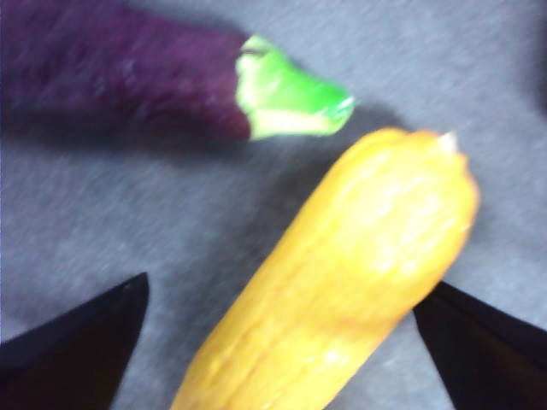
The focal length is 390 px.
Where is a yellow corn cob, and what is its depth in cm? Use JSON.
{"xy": [341, 290], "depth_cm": 10.0}
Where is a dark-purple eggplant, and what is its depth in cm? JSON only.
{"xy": [111, 77], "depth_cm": 10.6}
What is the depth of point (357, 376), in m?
0.15
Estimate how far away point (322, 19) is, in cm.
12.9
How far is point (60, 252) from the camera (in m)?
0.15
